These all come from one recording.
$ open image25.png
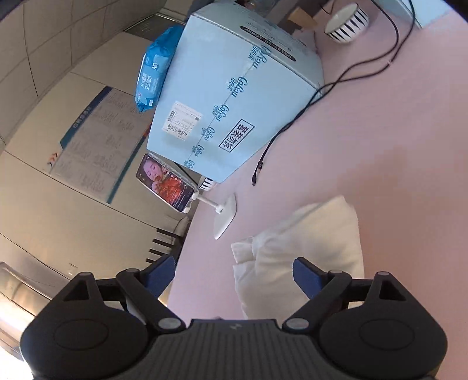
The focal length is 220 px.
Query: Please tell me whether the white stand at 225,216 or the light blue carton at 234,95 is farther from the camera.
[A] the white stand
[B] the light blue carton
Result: [A] the white stand
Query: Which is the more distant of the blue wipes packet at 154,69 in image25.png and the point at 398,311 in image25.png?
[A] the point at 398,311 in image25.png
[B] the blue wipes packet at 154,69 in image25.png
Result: [B] the blue wipes packet at 154,69 in image25.png
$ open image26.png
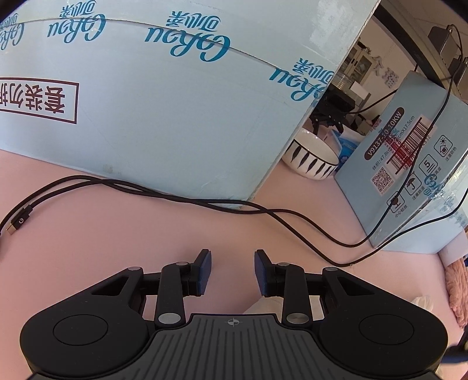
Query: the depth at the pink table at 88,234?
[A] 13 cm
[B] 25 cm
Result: [A] 13 cm
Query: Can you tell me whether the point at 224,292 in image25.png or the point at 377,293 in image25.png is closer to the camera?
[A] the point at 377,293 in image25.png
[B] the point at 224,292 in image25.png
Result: [A] the point at 377,293 in image25.png
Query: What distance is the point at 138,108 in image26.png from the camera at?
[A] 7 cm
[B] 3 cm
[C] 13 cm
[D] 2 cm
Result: [C] 13 cm
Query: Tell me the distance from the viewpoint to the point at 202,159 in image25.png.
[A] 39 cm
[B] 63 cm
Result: [B] 63 cm
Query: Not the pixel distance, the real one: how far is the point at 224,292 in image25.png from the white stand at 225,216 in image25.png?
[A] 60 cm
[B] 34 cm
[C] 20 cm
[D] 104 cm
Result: [C] 20 cm
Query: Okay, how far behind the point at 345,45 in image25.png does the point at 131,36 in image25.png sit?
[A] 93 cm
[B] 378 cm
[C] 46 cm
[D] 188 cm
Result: [D] 188 cm
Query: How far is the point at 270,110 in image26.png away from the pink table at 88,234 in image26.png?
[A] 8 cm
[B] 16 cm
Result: [B] 16 cm
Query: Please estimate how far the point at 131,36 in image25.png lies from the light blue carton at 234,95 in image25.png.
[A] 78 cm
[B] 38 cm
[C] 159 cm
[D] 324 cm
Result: [D] 324 cm
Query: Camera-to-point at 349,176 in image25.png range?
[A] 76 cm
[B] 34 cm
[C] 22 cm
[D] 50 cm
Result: [C] 22 cm
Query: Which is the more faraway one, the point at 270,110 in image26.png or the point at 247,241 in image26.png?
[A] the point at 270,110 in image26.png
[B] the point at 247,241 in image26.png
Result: [B] the point at 247,241 in image26.png
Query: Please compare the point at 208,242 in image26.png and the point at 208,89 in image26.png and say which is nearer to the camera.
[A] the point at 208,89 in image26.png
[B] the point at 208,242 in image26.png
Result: [A] the point at 208,89 in image26.png
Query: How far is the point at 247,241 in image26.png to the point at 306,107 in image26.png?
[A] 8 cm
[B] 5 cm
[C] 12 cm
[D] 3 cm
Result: [C] 12 cm
